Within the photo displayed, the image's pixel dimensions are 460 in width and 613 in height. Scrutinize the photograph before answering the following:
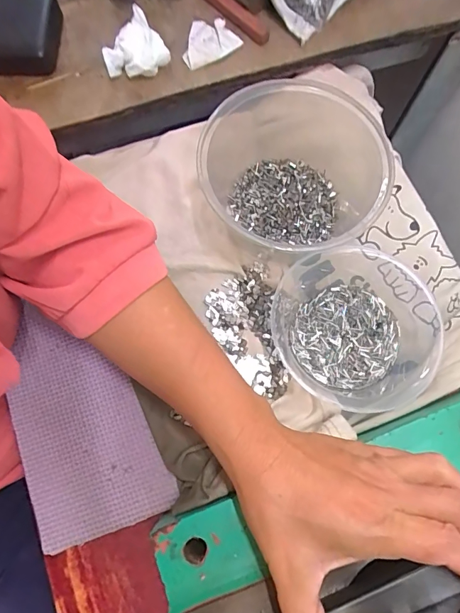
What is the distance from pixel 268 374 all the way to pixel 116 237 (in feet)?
0.511

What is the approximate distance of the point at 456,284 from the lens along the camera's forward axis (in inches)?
13.88

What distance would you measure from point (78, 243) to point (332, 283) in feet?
0.682

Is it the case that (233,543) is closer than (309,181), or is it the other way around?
(233,543)

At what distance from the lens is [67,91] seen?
0.357 m

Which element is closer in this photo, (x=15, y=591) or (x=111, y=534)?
(x=111, y=534)

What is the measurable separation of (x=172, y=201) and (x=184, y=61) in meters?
0.127

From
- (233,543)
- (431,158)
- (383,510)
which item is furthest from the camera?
(431,158)

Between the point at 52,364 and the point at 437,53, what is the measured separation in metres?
0.482

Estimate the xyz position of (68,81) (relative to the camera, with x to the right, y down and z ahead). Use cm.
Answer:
(-14.3, -19.9, 36.2)

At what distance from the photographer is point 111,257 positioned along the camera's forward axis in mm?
253

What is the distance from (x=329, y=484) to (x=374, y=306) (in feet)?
0.542

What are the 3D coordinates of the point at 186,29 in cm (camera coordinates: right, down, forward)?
(-4.0, -25.5, 37.7)

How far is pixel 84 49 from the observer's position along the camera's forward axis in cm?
36.8

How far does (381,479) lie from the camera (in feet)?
0.728

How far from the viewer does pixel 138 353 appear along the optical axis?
0.262 meters

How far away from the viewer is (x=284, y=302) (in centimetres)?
34.0

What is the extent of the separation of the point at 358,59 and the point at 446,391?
32.3cm

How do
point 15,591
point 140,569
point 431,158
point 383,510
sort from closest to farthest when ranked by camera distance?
point 383,510
point 140,569
point 15,591
point 431,158

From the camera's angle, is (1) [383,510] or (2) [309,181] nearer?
(1) [383,510]

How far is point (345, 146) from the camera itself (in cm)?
37.1

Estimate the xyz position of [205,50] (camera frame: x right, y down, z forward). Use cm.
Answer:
(-2.1, -22.5, 35.9)

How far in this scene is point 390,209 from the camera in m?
0.374
